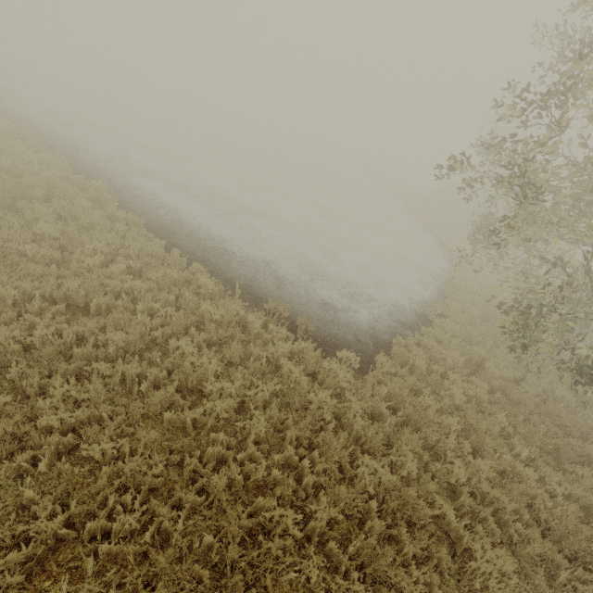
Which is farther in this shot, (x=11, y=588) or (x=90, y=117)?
(x=90, y=117)

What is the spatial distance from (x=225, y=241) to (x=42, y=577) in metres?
9.35

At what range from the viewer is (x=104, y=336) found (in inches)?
225

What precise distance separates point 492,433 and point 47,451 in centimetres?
804

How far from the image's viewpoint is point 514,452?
253 inches

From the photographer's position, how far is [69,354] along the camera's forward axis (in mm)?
4809

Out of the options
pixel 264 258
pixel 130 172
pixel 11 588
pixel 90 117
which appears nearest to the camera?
pixel 11 588

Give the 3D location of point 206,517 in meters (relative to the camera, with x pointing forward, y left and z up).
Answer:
(3.94, 1.20, -2.93)

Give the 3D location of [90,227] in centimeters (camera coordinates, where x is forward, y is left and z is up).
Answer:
(828, 576, 193)

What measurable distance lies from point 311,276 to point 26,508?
903cm

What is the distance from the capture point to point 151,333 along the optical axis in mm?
5785

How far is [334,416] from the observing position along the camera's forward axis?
19.4 feet

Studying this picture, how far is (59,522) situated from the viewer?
3248 mm

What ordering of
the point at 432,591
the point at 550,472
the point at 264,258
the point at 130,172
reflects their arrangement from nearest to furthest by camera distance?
1. the point at 432,591
2. the point at 550,472
3. the point at 264,258
4. the point at 130,172

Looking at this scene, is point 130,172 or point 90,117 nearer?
point 130,172

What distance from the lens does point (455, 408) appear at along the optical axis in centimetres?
723

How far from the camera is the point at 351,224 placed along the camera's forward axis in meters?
20.0

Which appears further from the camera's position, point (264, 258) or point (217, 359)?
point (264, 258)

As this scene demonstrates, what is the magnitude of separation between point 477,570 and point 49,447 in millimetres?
5919

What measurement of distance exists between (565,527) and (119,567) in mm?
6915

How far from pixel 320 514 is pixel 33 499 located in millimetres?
3437

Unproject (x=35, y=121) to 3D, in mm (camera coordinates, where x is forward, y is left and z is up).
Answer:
(14875, 13085, 8762)
